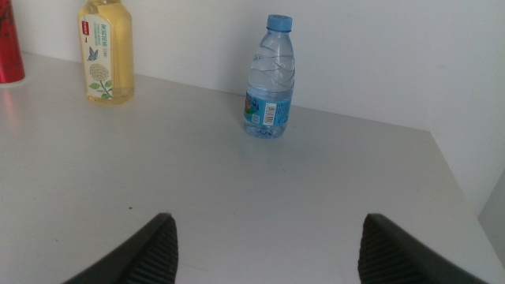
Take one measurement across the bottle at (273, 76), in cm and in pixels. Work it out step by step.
Actual size ≈ 6.1 cm
Endpoints: (249, 73), (293, 79)
Size in pixels = √((293 - 249)² + (79 - 73)²) = 44 px
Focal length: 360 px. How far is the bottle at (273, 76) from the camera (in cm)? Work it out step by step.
Distance = focal length × actual size / size in pixels = 360 × 6.1 / 44 = 49.9 cm
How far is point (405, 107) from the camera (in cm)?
60.5
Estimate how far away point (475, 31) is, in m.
0.53
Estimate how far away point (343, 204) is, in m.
0.41
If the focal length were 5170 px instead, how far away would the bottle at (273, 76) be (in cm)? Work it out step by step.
Distance = focal length × actual size / size in pixels = 5170 × 6.1 / 44 = 716.7 cm
